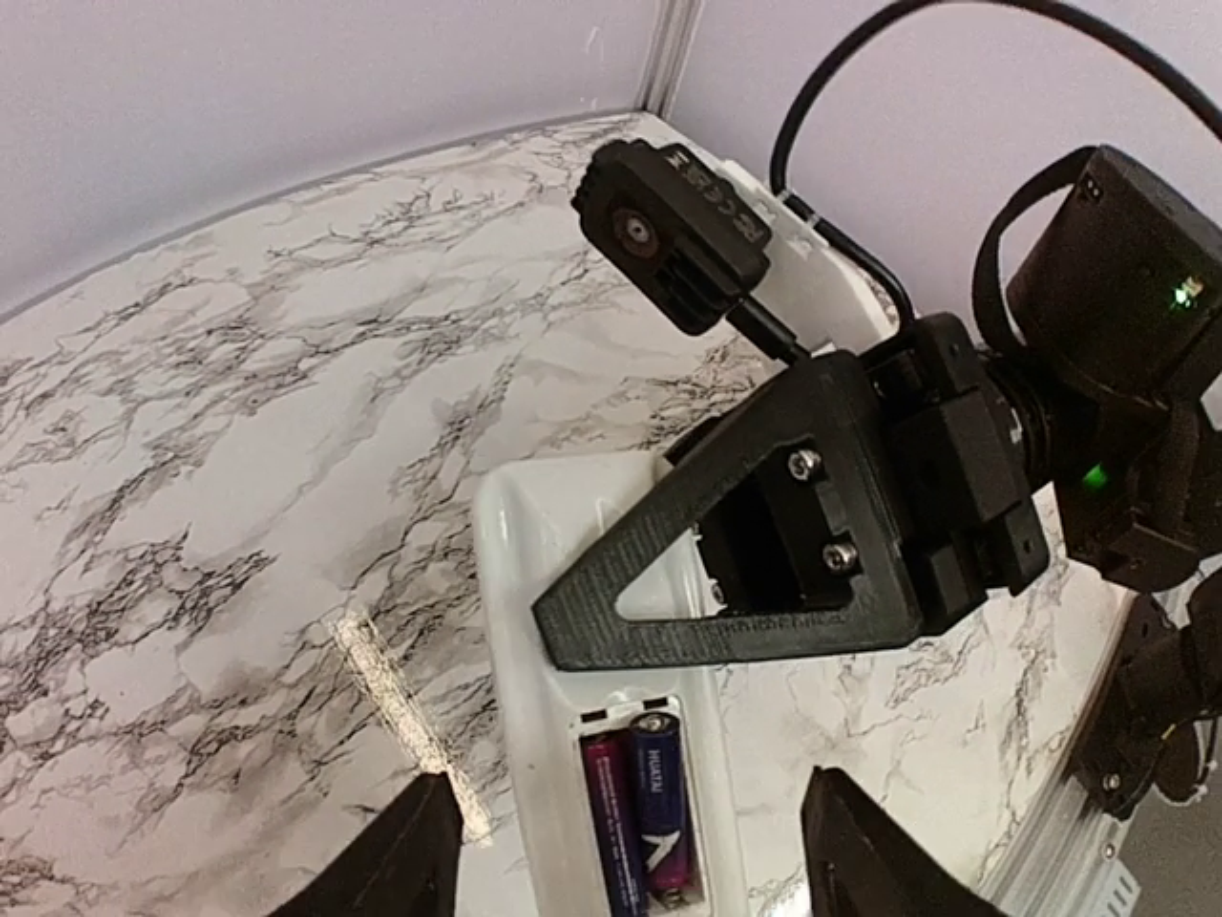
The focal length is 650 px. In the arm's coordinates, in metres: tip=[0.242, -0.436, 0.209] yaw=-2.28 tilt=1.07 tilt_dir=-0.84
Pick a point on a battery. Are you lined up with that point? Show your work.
Battery: pixel (659, 788)
Going straight down, the gripper lands at: (592, 824)
Gap right in the image ~ 0.013 m
Gap up in the image ~ 0.007 m
Image right, in the arm's axes = (cos(yaw), sin(yaw)) = (cos(-2.28), sin(-2.28)) = (-0.651, -0.759)
Image up, in the arm's axes = (-sin(yaw), cos(yaw)) = (0.759, -0.651)
Move = gap right * image right + gap up * image up = 0.013 * (-0.651, -0.759) + 0.007 * (0.759, -0.651) = (-0.003, -0.014) m
Target = tip + move = (0.242, -0.436) + (-0.003, -0.014) = (0.239, -0.450) m
Length of the move = sqrt((-0.003)**2 + (-0.014)**2) = 0.014 m
Lined up (within 0.02 m)? 0.014 < 0.02, so yes
